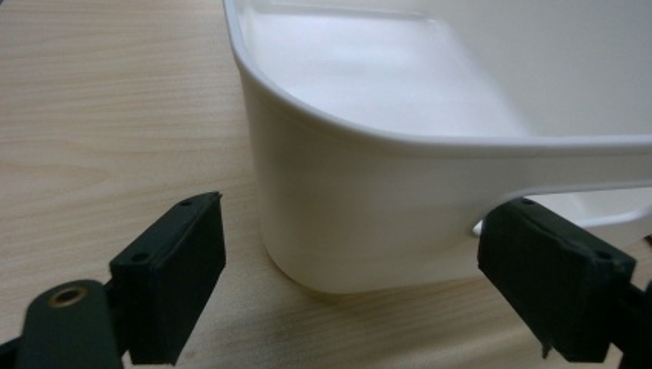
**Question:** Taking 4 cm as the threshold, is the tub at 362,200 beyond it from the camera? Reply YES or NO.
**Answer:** YES.

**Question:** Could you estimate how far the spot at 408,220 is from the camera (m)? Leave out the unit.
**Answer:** 0.084

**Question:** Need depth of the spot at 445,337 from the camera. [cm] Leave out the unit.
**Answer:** 13.4

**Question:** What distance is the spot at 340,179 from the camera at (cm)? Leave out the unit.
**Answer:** 7.0

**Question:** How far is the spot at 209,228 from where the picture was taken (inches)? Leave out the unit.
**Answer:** 3.4

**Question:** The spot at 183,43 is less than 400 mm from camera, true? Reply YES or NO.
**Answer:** YES.

